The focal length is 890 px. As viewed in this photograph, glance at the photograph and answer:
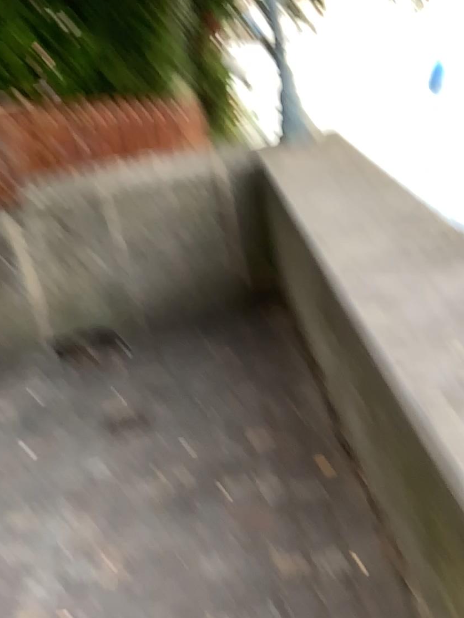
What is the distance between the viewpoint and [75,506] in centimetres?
303

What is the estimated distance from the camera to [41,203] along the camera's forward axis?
4413 mm

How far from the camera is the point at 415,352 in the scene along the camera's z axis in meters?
1.87

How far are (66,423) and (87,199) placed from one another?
121 cm

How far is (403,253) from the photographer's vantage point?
97.9 inches

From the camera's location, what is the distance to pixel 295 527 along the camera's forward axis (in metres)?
2.62

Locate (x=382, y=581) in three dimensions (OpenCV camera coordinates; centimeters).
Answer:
(40, 72, 228)

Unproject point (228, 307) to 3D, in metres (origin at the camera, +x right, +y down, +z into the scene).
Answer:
(-0.02, -0.01, 4.59)

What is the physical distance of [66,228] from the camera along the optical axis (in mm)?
4419

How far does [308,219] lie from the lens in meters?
3.01

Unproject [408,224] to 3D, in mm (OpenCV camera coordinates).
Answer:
(553, -267, 2810)

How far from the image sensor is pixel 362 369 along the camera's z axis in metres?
2.06

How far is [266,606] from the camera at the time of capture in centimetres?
230

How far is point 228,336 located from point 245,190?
0.72 meters
